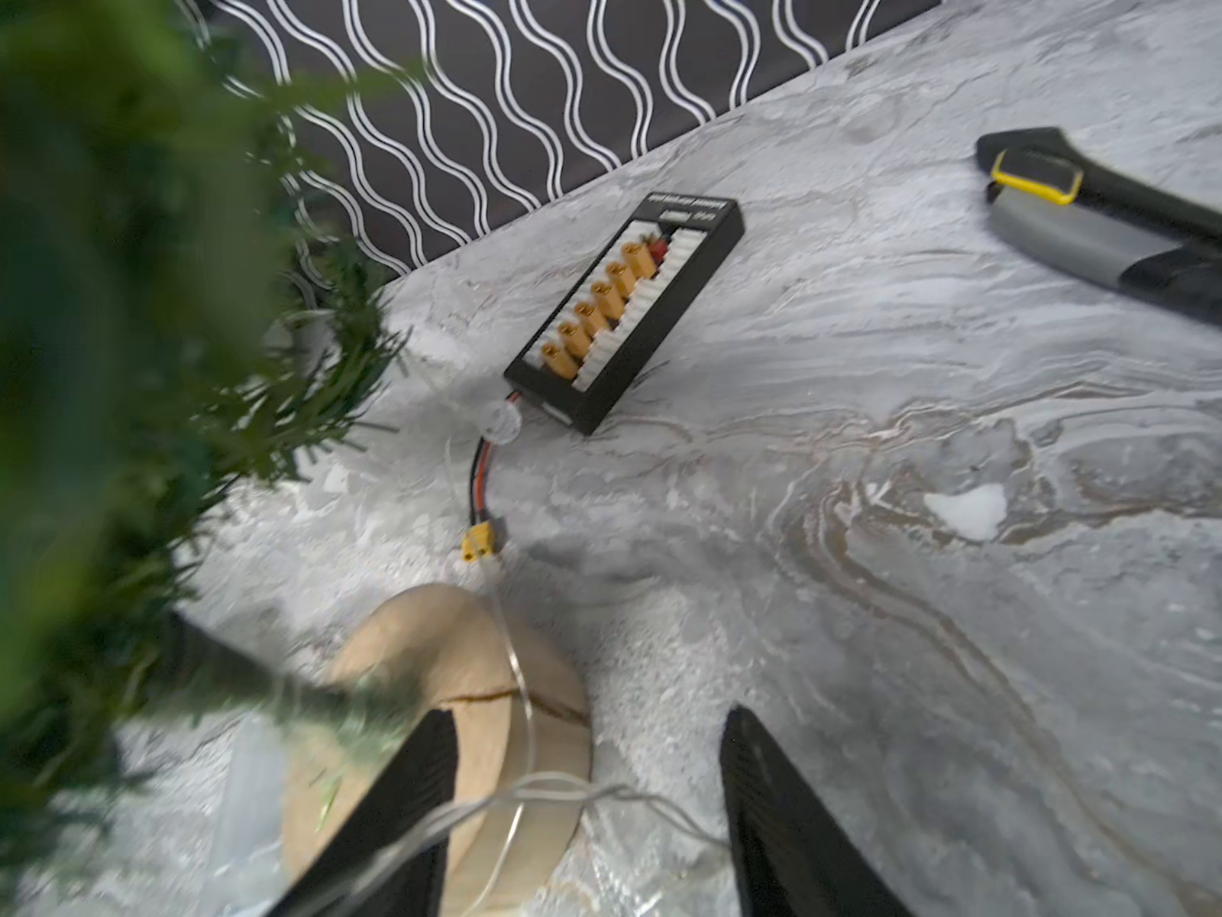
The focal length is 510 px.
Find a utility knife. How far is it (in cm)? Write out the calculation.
Position in the image: (1156, 238)
Endpoints: (1148, 303), (1191, 201)
Size in pixels = √((1191 − 1148)² + (303 − 201)²) = 111 px
Actual size ≈ 3.4 cm
Depth = focal length × actual size ÷ size in pixels = 510 × 3.4 ÷ 111 = 15.6 cm
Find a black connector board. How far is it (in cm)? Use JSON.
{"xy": [623, 313], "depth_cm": 27.6}
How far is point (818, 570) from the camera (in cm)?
17.6
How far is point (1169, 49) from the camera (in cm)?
21.7
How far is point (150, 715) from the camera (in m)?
0.102
